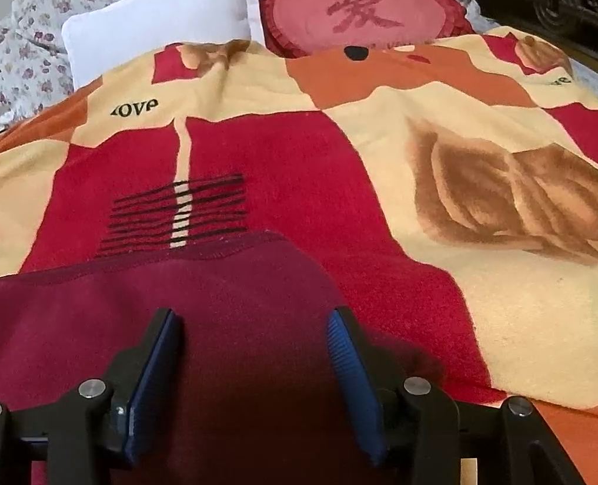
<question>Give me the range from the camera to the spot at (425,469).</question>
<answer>55 mm.</answer>
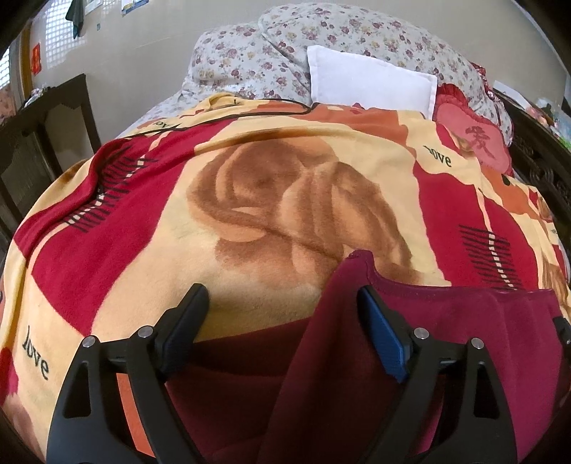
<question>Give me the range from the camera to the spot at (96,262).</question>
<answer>119 mm.</answer>
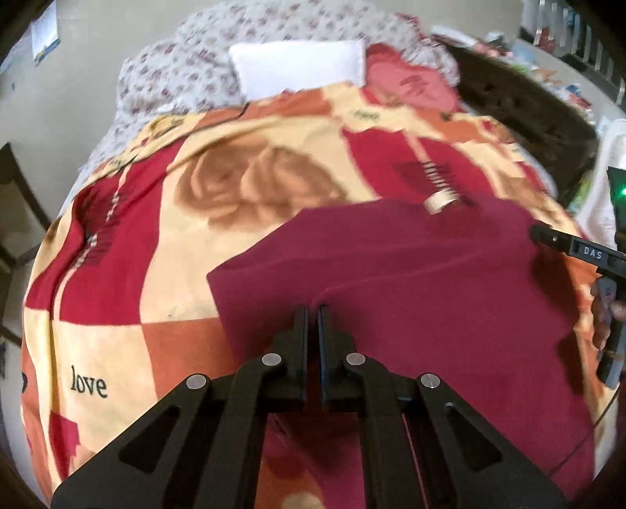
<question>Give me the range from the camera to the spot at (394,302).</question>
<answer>142 mm.</answer>
